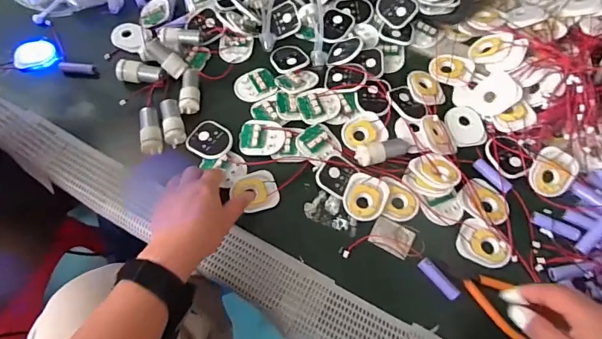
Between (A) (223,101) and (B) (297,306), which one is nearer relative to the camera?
(B) (297,306)

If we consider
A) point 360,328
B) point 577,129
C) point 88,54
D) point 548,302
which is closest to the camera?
point 548,302

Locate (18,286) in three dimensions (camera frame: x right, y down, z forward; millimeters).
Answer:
(-520, 214, 747)

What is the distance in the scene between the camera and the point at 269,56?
1.995 ft

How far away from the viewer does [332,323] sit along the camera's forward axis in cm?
45.9

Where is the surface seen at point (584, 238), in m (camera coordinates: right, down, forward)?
(0.325, 0.078, 0.502)

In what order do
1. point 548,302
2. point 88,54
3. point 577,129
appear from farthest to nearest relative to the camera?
point 88,54
point 577,129
point 548,302

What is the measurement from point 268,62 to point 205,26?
11.3 cm

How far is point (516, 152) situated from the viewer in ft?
1.756

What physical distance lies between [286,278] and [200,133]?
0.700 ft

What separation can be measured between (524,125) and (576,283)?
192 mm

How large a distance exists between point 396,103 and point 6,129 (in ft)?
1.723

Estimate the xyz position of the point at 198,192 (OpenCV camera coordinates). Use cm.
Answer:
(-10.5, 2.3, 41.8)

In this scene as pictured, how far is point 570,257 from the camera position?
0.498 metres

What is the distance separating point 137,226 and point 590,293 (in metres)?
0.513

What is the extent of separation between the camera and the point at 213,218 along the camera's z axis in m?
0.413

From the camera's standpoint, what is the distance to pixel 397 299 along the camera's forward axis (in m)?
0.554

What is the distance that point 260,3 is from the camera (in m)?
0.623

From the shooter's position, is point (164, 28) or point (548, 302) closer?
point (548, 302)

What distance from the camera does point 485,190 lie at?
0.525 meters

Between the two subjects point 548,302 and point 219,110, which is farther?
point 219,110

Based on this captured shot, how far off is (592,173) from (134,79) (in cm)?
60.3

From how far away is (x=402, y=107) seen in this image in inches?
21.91
